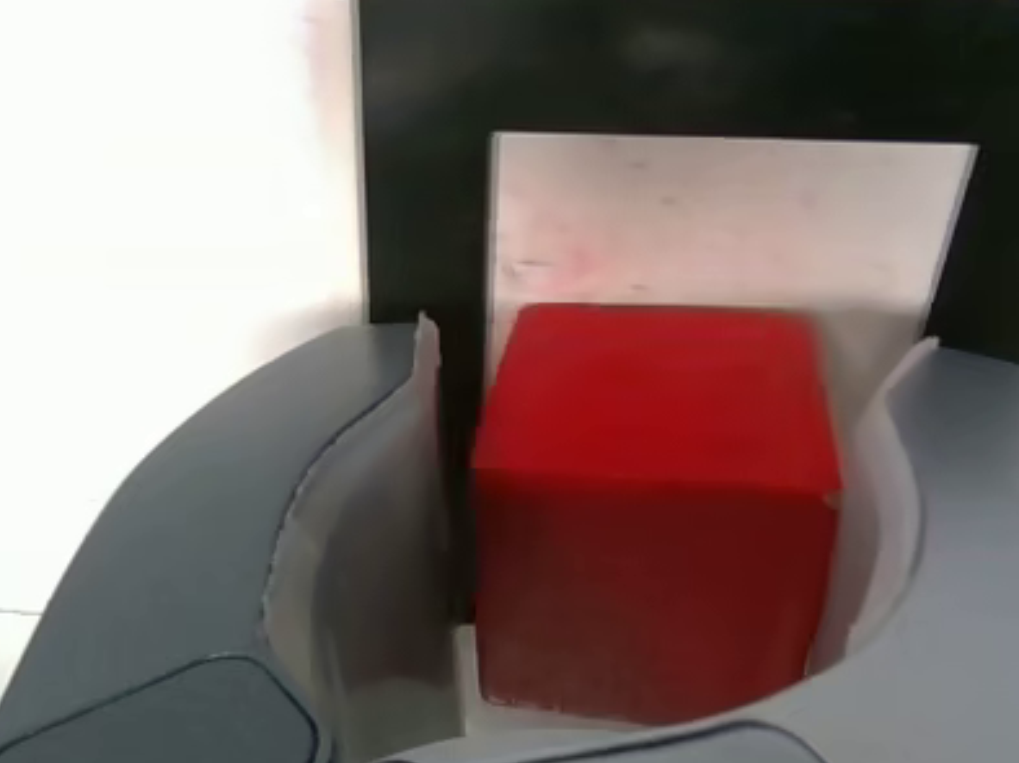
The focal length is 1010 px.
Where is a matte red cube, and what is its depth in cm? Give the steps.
Pixel: (655, 451)
Opposite edges: (478, 511), (837, 519)
Apparent span = √((837 - 478)² + (519 - 511)²) = 359 px
Actual span ≈ 3.8 cm
Distance from the camera = focal length × actual span / apparent span = 1010 × 3.8 / 359 = 10.7 cm
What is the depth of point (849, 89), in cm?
12.5
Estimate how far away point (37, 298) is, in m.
0.152
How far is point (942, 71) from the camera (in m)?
0.123
